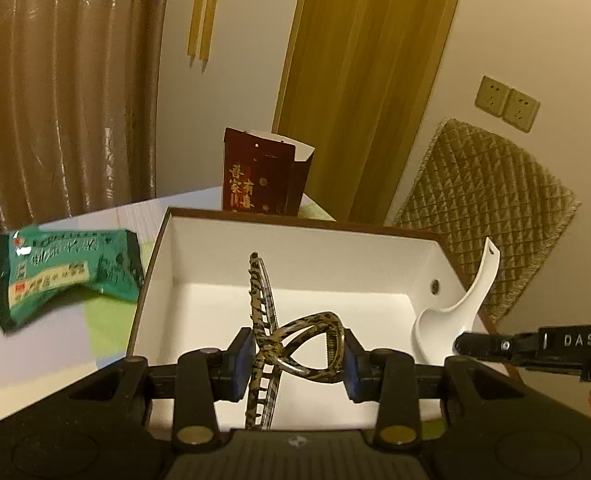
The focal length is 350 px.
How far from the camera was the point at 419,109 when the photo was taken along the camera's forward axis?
90.2cm

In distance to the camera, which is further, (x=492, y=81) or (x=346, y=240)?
(x=492, y=81)

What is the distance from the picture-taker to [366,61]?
2.216 feet

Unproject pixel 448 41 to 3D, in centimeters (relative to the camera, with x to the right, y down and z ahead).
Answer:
(42.4, -55.8, 78.3)

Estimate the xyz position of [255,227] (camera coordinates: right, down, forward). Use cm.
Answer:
(-4.5, -1.4, 38.9)

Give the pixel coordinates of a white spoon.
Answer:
(457, 314)

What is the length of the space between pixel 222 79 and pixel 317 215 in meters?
0.428

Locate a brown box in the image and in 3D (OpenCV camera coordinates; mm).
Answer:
[156,277], at (-137, 36, 319)

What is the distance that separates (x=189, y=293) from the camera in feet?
1.385

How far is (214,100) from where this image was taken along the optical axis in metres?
0.815

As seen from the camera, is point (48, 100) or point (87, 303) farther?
point (48, 100)

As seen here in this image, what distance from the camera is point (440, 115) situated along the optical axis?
2.909 feet

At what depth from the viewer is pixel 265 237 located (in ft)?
1.303

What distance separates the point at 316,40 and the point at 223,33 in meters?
0.282

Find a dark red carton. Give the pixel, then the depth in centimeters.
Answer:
(258, 177), 46.2 centimeters

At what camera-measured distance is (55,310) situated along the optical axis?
0.347 m

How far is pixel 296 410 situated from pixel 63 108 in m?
1.260

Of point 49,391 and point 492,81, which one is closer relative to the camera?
point 49,391

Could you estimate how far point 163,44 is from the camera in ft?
3.377

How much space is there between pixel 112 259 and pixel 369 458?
1.386 ft
